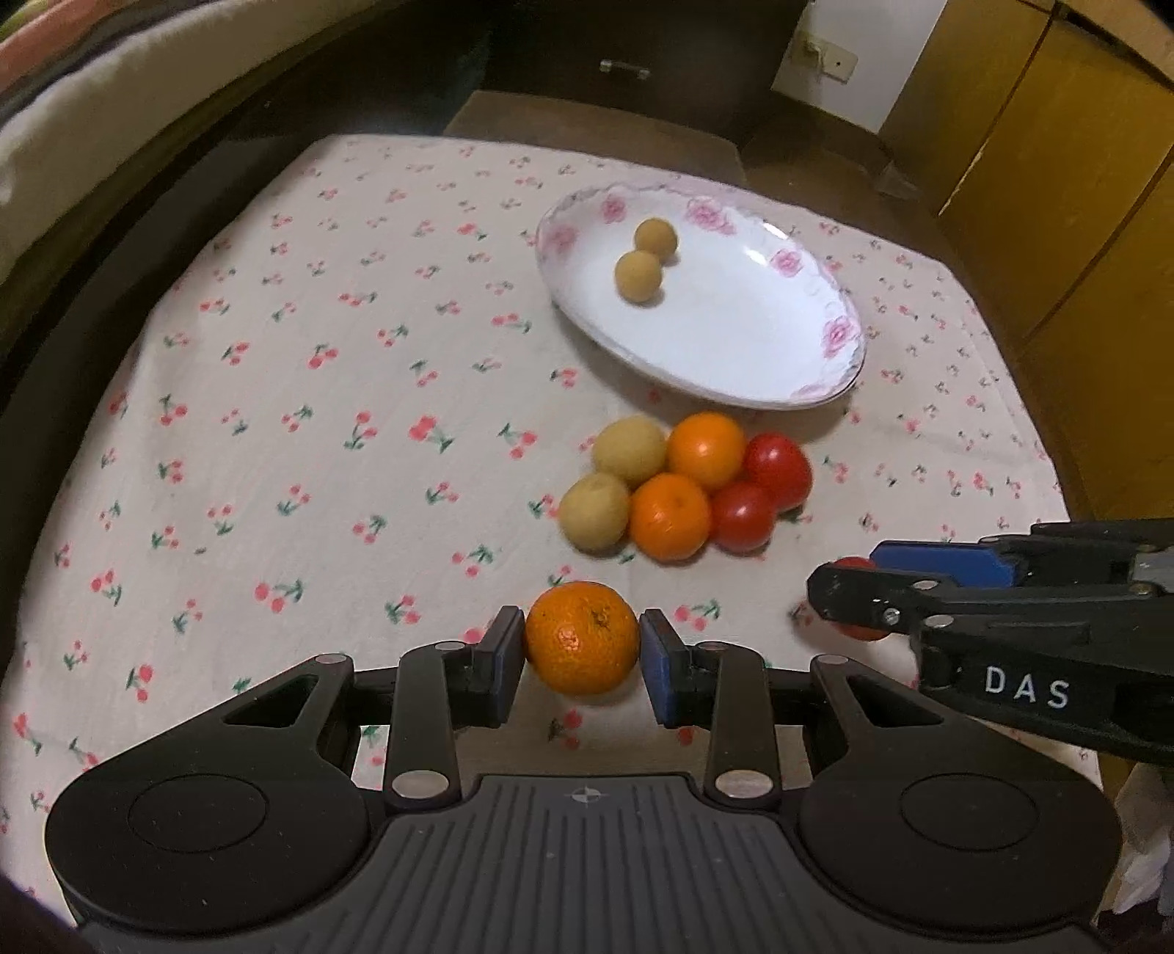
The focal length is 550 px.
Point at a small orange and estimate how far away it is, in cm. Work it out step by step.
Pixel: (580, 627)
Endpoints: (576, 582), (587, 694)
Apparent size = sqrt((587 - 576)^2 + (694 - 582)^2) = 113 px
Actual size: about 3.2 cm
Depth = focal length * actual size / apparent size = 550 * 3.2 / 113 = 15.6 cm
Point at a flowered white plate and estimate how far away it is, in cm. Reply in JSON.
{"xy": [748, 323], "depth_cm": 30.1}
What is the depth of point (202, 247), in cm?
25.5
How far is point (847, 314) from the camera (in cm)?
28.8
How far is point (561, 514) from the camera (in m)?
0.208
